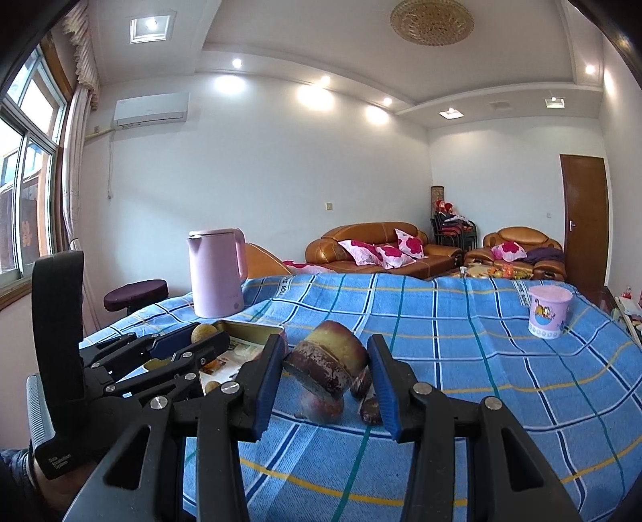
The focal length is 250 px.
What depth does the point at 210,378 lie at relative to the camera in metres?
0.321

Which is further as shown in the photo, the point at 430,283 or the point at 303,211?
the point at 303,211

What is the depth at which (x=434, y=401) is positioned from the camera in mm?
67

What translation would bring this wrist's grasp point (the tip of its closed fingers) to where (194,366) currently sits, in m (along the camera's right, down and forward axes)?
(-0.085, 0.022, 0.008)

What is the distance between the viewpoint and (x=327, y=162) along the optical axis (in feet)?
9.405

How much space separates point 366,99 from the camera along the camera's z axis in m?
3.020

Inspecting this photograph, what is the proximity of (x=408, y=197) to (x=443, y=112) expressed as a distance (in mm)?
1724

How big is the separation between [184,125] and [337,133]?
76.13 inches

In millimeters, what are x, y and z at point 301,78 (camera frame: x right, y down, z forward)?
(-277, -2490, 2363)

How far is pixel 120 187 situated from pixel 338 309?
2379 millimetres

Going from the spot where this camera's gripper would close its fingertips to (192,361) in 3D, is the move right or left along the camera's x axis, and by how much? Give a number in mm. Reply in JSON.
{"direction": "left", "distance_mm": 87}

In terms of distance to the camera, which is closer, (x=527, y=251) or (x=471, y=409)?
(x=471, y=409)

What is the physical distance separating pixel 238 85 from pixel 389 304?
290.8cm

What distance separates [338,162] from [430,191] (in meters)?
2.201

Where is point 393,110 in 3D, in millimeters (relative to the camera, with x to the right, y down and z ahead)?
(1184, -2806, 3364)

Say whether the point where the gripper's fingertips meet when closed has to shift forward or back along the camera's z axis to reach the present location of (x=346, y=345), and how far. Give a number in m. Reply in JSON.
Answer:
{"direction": "back", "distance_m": 0.024}

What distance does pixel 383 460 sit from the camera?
181mm

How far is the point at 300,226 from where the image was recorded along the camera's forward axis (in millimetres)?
2789

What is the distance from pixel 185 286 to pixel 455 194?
4.436 metres

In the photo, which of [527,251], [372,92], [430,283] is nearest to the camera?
[430,283]

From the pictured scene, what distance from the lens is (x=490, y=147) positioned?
310.6 centimetres

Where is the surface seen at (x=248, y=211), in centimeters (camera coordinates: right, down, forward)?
(-77.9, -67.6, 240.7)

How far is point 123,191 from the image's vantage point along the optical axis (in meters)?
1.626

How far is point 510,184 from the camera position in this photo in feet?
9.828

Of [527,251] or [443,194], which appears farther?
[443,194]

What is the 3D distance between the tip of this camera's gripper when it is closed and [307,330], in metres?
0.357

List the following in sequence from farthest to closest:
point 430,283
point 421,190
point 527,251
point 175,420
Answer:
point 421,190
point 527,251
point 430,283
point 175,420
